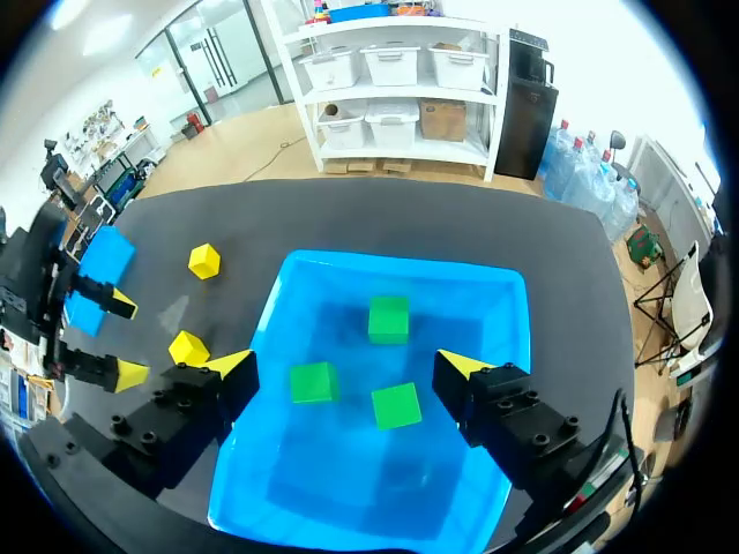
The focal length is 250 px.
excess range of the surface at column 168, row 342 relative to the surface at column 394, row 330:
6.5 cm
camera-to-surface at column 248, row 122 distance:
258.9 cm
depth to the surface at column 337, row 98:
108.7 cm
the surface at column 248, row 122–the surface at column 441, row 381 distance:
350.0 cm
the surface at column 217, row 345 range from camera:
22.5 cm
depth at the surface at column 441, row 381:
10.4 cm
